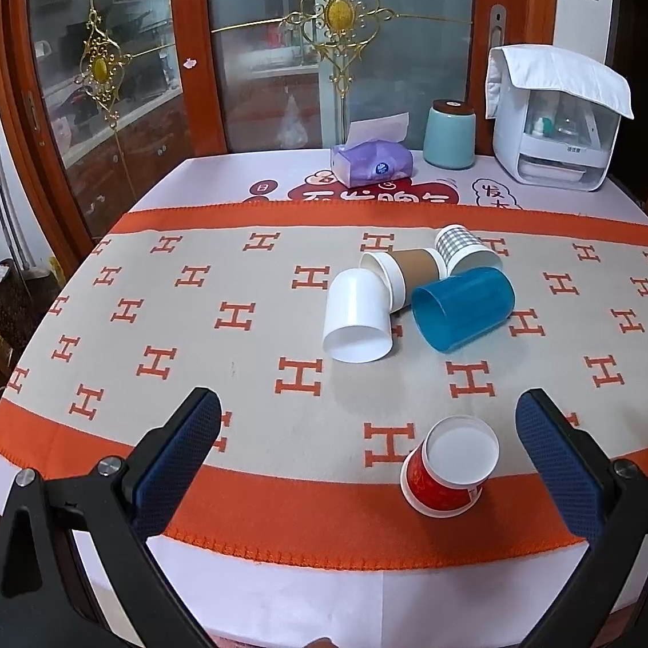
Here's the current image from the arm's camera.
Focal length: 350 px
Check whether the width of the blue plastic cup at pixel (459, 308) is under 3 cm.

no

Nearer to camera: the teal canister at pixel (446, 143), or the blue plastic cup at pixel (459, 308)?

the blue plastic cup

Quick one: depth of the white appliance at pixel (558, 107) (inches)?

21.7 in

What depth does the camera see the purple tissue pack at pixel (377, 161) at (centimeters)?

61.1 cm

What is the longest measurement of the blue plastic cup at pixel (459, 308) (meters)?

0.113 m

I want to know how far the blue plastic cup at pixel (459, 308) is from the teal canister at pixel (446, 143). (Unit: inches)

18.0 in

